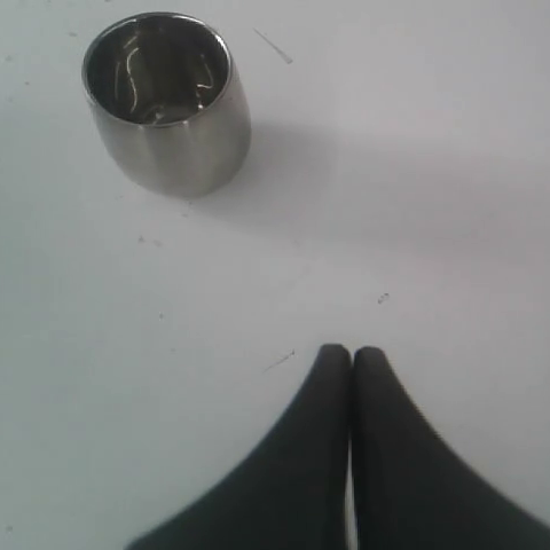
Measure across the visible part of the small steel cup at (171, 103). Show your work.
Physical size: about 7.4 cm
Endpoints: (99, 128), (240, 81)
Size in pixels = sqrt((240 - 99)^2 + (128 - 81)^2) = 149 px
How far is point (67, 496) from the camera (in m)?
0.270
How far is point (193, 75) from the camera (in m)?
0.331
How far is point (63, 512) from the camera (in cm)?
26.7
